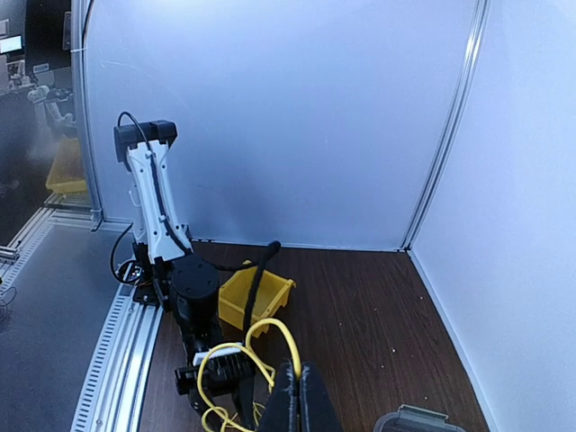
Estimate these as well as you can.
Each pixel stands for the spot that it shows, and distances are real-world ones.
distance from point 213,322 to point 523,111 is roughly 72.3 cm
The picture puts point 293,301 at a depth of 72.0 cm.
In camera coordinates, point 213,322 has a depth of 36.8 cm.
